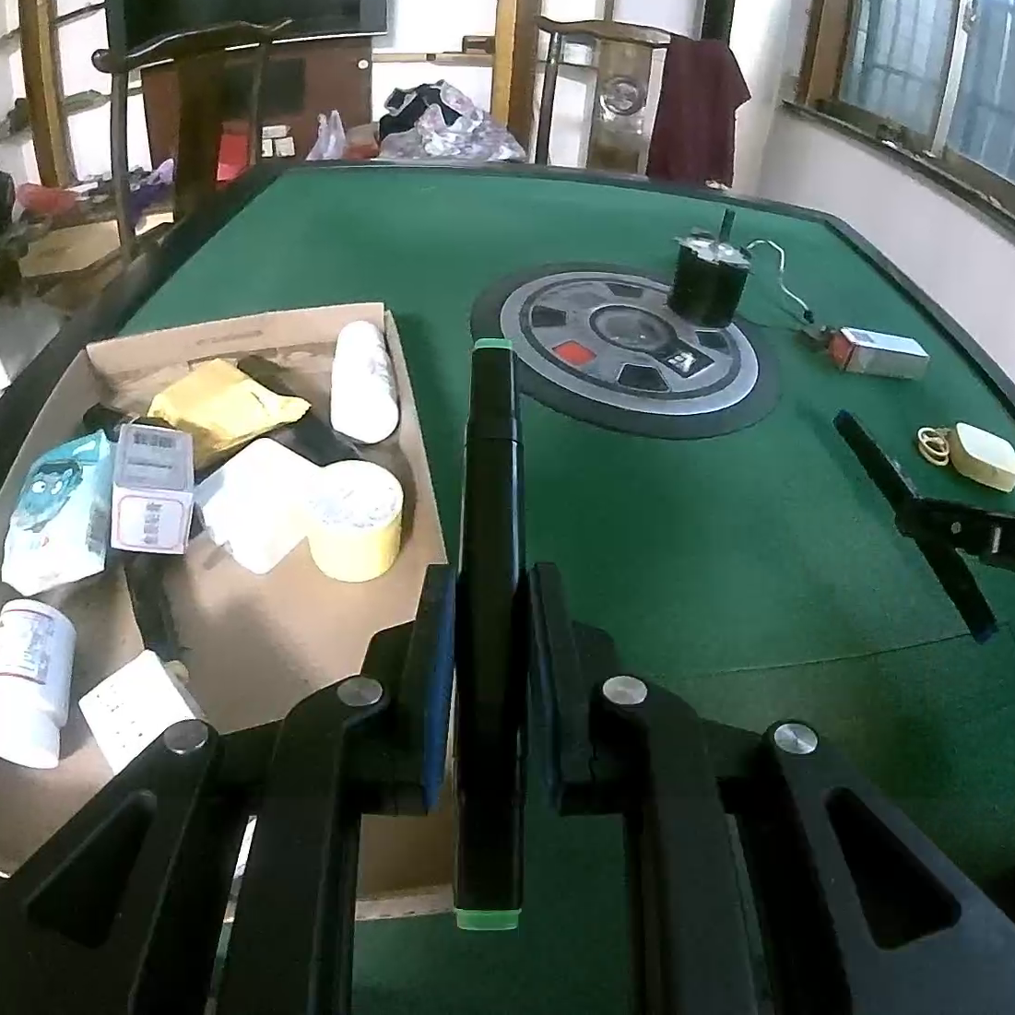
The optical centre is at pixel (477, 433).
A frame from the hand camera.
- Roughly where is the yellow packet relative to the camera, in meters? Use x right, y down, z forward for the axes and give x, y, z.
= -0.129, -0.017, 0.254
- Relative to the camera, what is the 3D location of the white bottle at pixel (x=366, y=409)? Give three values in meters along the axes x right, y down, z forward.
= -0.054, -0.015, 0.262
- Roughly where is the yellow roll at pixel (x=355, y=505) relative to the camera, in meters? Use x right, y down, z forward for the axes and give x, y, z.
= -0.048, 0.025, 0.212
